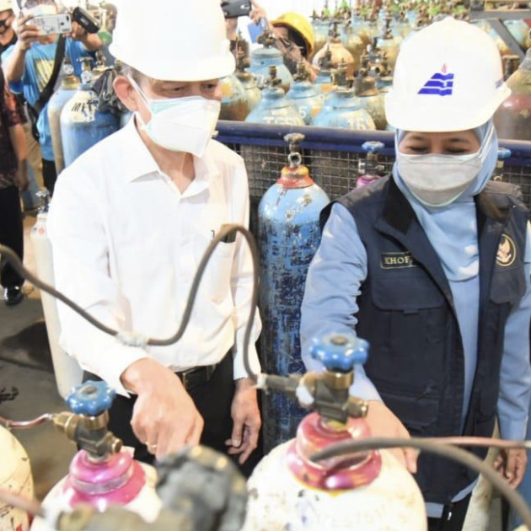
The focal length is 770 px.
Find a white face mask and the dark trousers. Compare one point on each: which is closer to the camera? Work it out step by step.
White face mask: pixel (440, 174), depth ≈ 144.8 cm
Dark trousers: pixel (205, 403), depth ≈ 179.0 cm
Compare the depths: 144.8 < 179.0
Closer: white face mask
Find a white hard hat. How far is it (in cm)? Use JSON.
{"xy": [447, 79], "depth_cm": 140.7}
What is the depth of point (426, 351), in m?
1.506
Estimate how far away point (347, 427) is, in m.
1.002
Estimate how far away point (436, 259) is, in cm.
146.8
